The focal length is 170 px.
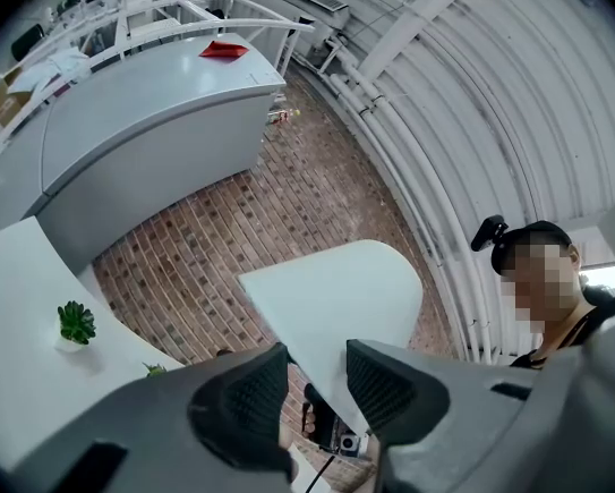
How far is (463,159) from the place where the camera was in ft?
3.677

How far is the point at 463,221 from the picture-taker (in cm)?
135.7

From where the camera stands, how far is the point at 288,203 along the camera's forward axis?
1.116 meters

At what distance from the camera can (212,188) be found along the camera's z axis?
3.123 ft

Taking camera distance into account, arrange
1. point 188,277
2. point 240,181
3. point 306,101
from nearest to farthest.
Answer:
point 188,277 → point 240,181 → point 306,101

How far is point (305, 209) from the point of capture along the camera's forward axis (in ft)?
3.790

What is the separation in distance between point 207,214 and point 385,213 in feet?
4.583

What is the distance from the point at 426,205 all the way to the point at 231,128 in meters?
1.509

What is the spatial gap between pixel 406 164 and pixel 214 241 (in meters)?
1.554

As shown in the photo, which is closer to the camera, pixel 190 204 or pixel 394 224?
pixel 190 204

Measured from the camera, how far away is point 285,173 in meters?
1.156

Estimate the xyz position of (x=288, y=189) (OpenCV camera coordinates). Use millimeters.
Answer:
(-131, -385, 1136)

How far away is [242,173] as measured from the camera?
3.415 feet

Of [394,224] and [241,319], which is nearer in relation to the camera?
[241,319]

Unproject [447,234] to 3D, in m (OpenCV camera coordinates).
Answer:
(1.285, -0.134, 1.300)

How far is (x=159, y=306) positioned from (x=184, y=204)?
1.910ft

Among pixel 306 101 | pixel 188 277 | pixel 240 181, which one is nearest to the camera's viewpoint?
pixel 188 277

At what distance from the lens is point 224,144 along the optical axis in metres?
0.666

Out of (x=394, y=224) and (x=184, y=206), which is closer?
(x=184, y=206)

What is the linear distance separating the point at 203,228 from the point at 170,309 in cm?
48.0

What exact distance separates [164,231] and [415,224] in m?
2.020

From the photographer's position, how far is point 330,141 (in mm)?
1391

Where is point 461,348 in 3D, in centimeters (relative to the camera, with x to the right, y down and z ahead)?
(202.3, 131.7, 153.3)
